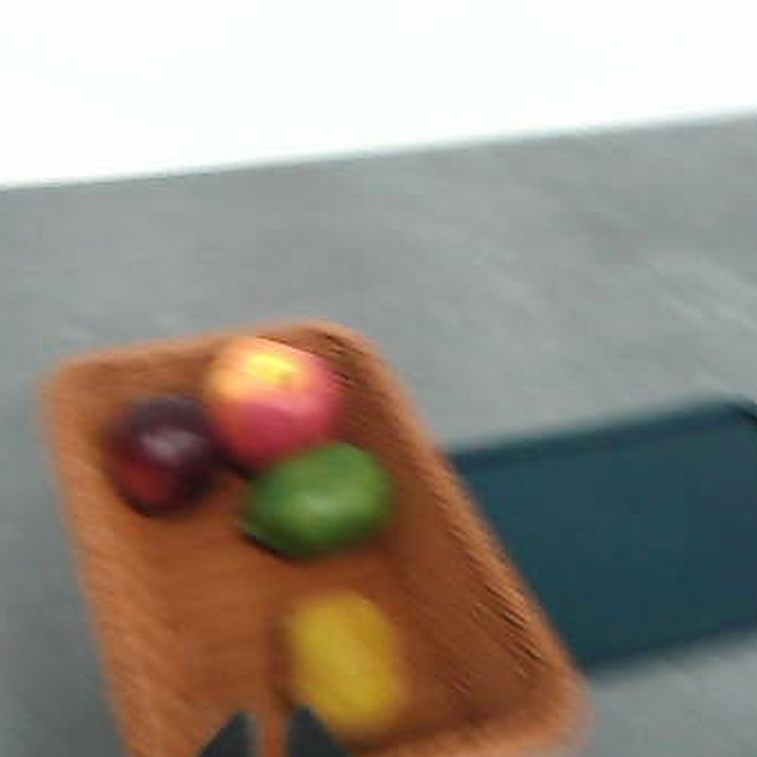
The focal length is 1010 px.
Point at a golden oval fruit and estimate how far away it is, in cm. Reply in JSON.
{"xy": [346, 660], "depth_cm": 44.9}
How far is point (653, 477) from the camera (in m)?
0.619
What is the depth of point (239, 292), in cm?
73.1
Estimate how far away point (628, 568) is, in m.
0.567
